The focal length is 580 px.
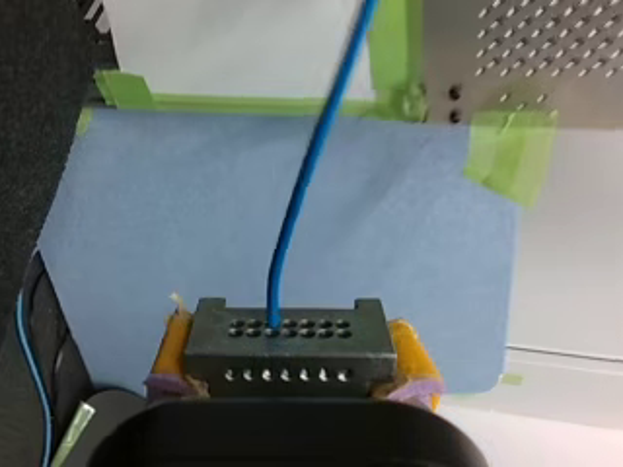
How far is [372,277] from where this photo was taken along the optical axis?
81.5 centimetres

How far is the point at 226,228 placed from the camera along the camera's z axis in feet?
2.575

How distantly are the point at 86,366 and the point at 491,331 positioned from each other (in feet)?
2.058

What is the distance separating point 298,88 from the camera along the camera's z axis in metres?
0.575

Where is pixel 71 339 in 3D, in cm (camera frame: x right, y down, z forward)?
(-37.3, 16.5, 89.2)

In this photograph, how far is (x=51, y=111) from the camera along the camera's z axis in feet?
1.805

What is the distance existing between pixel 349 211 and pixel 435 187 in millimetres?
111

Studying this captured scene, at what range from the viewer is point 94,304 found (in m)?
0.857

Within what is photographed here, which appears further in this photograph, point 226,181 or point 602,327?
point 602,327

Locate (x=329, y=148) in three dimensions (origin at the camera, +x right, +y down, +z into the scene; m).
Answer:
(0.022, -0.104, 0.722)

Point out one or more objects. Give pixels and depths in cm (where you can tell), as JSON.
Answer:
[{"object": "black connector", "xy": [287, 347]}, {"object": "blue mat", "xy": [189, 213], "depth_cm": 77.5}]

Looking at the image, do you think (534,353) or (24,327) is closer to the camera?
(24,327)

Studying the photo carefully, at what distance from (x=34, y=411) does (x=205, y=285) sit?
0.315m

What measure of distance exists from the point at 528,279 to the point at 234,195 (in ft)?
1.431

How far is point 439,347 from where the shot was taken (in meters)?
0.869

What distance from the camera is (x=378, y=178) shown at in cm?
74.2

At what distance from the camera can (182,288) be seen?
83.7cm
